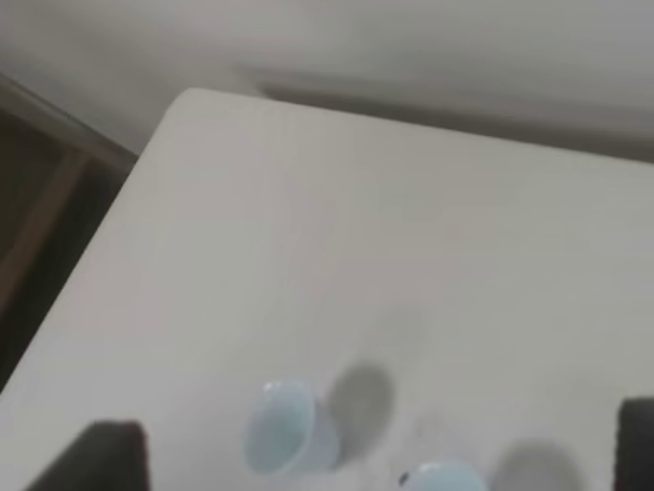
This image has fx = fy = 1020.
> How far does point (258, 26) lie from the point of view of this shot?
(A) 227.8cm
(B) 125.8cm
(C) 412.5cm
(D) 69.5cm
(D)
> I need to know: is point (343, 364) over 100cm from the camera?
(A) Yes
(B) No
(B)
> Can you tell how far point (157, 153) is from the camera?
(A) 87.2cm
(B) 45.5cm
(A)
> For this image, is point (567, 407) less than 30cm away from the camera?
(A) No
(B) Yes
(A)
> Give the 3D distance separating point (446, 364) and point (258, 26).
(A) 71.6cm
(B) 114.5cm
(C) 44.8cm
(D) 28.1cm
(D)
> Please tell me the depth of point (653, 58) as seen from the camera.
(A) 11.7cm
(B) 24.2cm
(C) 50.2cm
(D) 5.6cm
(C)
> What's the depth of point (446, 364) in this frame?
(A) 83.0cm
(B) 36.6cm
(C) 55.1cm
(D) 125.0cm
(C)
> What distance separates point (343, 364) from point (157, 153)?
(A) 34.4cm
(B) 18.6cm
(A)
